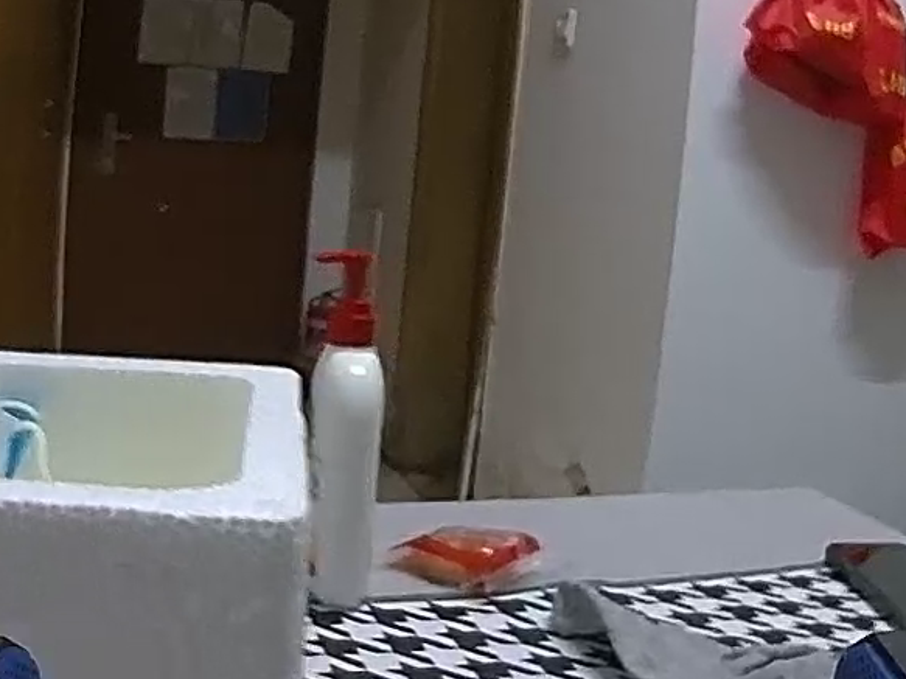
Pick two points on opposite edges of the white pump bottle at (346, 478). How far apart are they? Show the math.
True size ≈ 20.1 cm
Edge pixels: (346, 249), (346, 606)
Apparent size = 606 − 249 = 357 px
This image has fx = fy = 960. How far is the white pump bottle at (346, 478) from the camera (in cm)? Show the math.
Distance = focal length × true size / apparent size = 960 × 20.1 / 357 = 54.1 cm
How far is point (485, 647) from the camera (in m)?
0.504
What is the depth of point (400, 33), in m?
3.337
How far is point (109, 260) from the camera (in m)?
3.856
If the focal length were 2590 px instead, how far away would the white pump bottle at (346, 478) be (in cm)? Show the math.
Distance = focal length × true size / apparent size = 2590 × 20.1 / 357 = 145.8 cm
